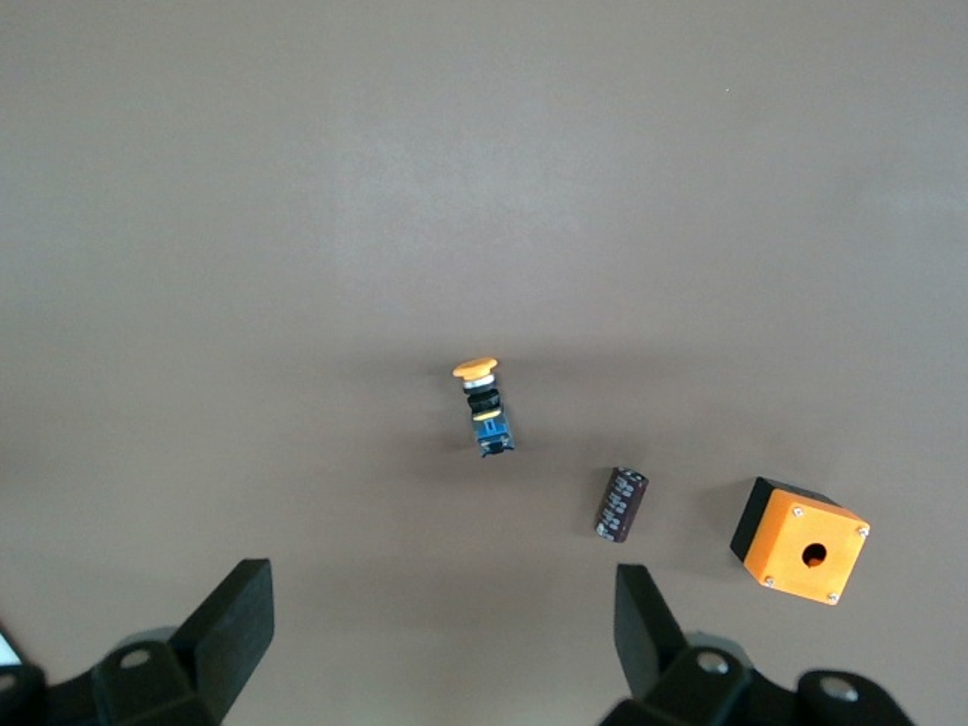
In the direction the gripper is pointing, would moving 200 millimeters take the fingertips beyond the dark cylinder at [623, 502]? No.
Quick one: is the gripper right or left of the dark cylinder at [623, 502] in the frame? left
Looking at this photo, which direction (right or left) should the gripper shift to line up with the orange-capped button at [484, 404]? right
